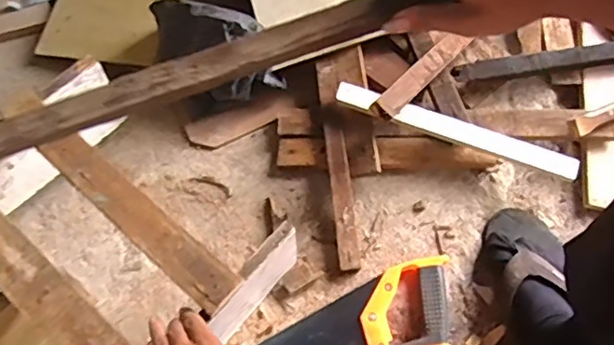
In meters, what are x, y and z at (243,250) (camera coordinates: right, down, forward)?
(-0.086, 0.104, 0.792)

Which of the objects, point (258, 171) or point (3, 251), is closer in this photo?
point (3, 251)

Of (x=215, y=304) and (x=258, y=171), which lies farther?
(x=258, y=171)

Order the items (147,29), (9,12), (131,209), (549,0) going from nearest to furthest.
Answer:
1. (549,0)
2. (131,209)
3. (147,29)
4. (9,12)

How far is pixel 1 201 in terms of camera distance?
79.5 centimetres

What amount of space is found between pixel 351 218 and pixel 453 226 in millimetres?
144

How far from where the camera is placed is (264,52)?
457 millimetres

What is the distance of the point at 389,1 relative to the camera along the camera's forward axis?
0.444 metres

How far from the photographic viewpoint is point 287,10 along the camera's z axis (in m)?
0.877

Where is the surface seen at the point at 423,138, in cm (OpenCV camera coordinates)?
(16.8, -5.0, 80.5)

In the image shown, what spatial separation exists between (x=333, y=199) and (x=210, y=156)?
0.207 m

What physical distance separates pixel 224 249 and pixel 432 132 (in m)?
0.332

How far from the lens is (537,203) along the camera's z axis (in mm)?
816

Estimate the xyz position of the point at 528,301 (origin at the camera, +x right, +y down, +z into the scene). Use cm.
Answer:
(27.7, 15.9, 70.8)

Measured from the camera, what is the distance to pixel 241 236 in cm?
80.7

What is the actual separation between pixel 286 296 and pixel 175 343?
0.219 metres

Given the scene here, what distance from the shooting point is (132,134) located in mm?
886

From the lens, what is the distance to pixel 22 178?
0.779m

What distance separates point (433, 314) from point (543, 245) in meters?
0.186

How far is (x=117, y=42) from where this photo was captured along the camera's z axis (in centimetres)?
92.8

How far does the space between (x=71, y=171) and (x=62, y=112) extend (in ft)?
0.604

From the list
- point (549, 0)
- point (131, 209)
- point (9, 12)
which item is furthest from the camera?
point (9, 12)

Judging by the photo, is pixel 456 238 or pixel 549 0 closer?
pixel 549 0
